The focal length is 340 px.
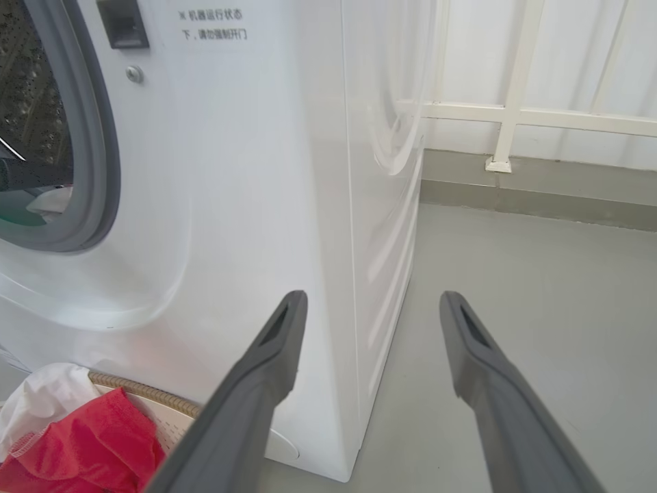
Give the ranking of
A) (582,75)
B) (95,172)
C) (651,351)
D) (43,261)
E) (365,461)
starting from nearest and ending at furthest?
(95,172) → (43,261) → (365,461) → (651,351) → (582,75)

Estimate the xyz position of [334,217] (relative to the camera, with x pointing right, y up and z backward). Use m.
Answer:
(0.003, 0.016, -0.183)

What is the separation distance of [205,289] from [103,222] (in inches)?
4.04

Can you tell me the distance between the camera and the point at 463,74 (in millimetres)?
870

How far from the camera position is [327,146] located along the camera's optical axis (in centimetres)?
15.7

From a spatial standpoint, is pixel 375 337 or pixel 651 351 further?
pixel 651 351

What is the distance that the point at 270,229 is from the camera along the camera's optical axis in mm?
176

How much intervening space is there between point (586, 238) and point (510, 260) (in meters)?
0.235

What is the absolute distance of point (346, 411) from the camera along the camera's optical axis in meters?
0.295

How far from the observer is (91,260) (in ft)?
0.990

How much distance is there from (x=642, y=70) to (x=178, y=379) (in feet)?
3.853

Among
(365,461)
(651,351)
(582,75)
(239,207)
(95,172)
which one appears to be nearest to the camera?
(239,207)

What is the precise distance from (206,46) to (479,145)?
39.43 inches

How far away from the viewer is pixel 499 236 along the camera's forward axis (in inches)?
31.17

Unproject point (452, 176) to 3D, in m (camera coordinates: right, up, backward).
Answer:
(0.346, 0.198, -0.910)

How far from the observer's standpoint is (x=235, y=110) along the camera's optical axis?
0.472ft

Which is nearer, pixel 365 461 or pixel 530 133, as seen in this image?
pixel 365 461

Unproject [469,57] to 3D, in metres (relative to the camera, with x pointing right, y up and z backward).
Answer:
(0.374, 0.506, -0.844)

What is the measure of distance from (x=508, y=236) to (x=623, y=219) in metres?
0.321

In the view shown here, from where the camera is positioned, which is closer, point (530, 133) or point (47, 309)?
point (47, 309)

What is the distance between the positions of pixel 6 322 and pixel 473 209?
3.086 feet

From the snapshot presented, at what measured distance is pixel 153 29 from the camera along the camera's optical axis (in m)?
0.154

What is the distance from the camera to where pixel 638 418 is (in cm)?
42.2
